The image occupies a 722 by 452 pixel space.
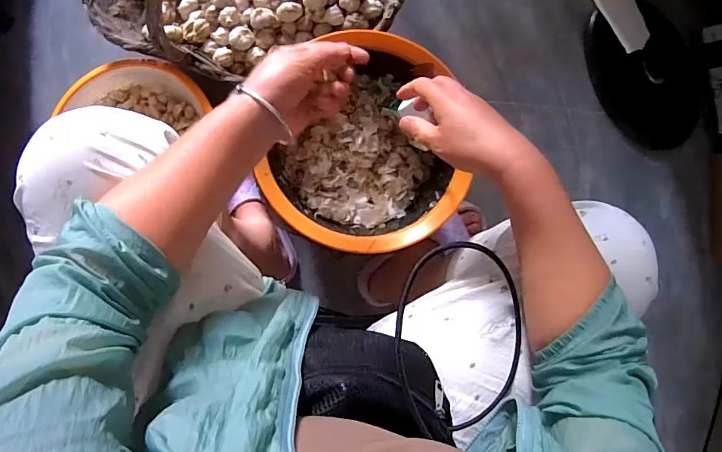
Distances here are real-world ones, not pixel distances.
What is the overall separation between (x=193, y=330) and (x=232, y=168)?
0.468 feet

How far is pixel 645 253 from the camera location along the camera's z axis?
39.7 centimetres

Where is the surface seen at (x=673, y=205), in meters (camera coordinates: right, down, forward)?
(0.693, -0.083, 0.864)

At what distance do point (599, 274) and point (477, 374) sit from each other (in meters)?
0.152

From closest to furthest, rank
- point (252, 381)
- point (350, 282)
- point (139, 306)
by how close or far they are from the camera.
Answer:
point (252, 381) → point (139, 306) → point (350, 282)

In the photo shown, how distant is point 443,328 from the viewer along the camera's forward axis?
0.448 m

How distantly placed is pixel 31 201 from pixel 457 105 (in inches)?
14.57

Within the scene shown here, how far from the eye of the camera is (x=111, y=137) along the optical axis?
35.8 cm

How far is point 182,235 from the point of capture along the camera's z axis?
341mm

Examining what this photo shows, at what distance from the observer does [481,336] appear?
42.8 centimetres

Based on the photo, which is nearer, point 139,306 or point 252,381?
point 252,381

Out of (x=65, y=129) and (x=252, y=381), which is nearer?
(x=252, y=381)

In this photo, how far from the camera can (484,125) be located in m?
0.371

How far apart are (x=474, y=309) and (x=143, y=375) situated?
0.318m

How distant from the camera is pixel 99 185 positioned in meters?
0.336

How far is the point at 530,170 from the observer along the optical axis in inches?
14.22

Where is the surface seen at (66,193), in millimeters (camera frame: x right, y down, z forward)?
(-237, -37, 325)

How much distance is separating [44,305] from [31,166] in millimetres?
151

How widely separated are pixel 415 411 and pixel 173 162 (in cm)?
27.5

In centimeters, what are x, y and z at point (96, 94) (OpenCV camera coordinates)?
(-43.0, -24.3, 67.2)

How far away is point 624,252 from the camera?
399mm

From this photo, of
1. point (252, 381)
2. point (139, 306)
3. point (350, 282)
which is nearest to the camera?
point (252, 381)
